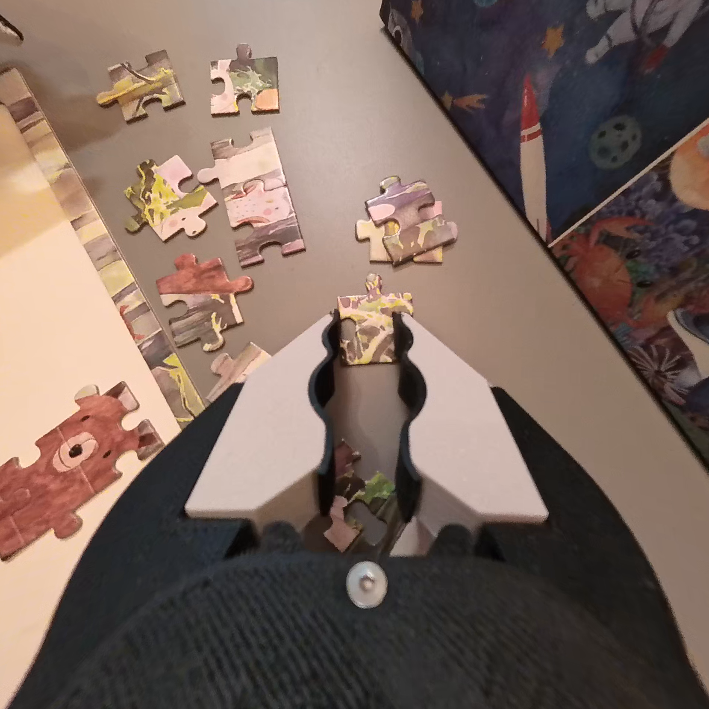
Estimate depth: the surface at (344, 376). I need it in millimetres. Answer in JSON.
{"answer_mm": 152}

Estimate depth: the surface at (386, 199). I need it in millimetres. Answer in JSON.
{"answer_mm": 161}

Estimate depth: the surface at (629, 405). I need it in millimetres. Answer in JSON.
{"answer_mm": 144}

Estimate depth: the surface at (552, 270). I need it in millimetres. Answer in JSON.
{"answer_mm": 154}

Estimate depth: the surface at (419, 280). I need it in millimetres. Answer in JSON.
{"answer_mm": 157}

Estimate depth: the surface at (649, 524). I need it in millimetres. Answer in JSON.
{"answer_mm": 136}

